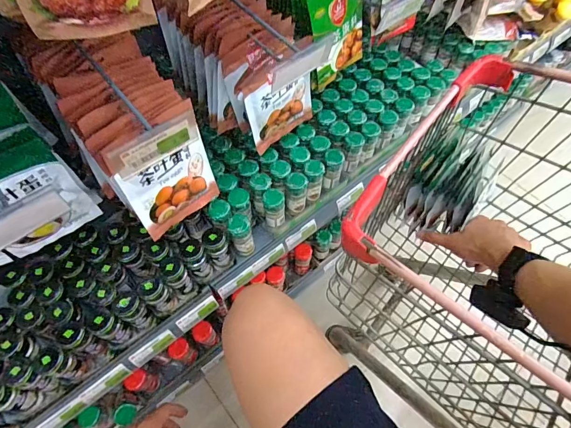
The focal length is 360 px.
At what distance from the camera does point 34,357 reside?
1.781ft

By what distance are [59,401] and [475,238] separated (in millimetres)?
703

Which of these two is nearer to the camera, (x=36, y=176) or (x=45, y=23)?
(x=45, y=23)

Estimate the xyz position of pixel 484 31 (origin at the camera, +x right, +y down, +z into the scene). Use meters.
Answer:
(0.457, -0.419, 0.830)

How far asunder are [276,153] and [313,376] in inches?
16.60

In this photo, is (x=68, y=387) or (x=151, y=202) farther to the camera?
(x=68, y=387)

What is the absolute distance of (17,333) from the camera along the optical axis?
1.808ft

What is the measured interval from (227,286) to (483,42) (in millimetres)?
801

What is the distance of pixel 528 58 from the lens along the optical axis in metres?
0.993

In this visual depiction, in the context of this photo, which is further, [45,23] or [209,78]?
[209,78]

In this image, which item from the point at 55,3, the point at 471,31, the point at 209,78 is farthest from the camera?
the point at 471,31

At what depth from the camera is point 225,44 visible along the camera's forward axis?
20.05 inches

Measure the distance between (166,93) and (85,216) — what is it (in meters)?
0.236

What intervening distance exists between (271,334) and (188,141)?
25.5 centimetres

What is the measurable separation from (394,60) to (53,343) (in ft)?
2.842

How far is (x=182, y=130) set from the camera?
40.6 centimetres

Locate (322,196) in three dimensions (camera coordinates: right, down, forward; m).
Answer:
(0.076, -0.036, 0.756)

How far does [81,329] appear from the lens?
55.7 cm

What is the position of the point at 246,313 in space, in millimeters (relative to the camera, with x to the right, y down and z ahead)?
(-52, 131, 477)

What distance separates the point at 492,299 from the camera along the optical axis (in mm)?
477

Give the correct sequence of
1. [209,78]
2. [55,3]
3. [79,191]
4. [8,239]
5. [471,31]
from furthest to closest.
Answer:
[471,31]
[209,78]
[79,191]
[8,239]
[55,3]

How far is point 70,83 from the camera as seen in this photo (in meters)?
0.447

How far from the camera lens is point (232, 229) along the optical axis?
63.7 centimetres
